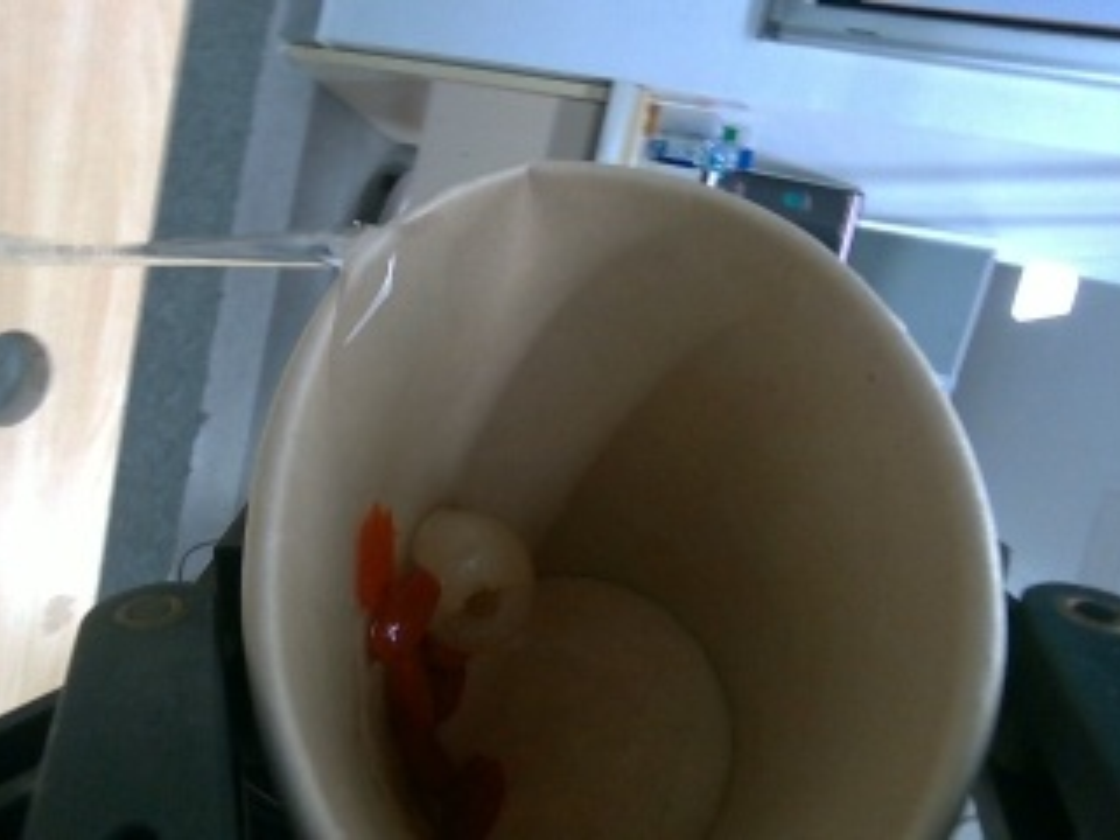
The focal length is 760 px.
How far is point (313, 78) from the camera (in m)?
1.633
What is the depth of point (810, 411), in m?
0.093
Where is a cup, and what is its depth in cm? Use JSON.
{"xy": [600, 365], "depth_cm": 12.3}
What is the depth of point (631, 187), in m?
0.093
